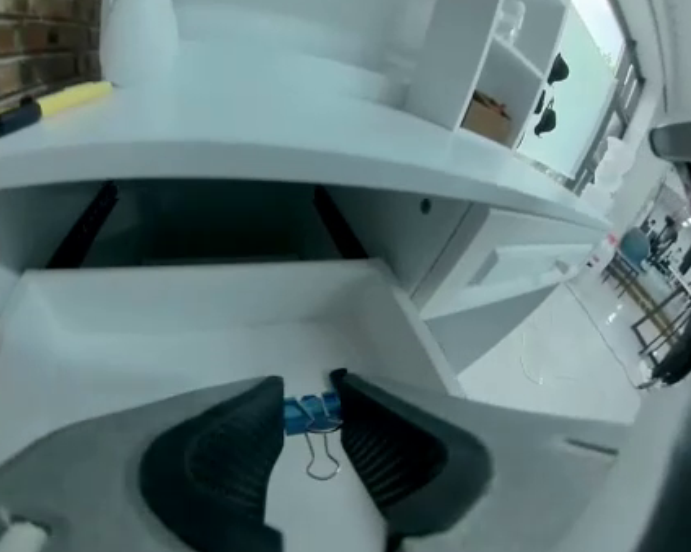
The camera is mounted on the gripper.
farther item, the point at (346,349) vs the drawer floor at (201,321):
point at (346,349)
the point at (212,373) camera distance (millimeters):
196
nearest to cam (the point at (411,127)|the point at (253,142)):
point at (253,142)
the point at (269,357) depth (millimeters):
226
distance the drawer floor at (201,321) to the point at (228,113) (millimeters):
183
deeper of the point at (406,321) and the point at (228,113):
point at (406,321)
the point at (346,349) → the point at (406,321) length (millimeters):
79
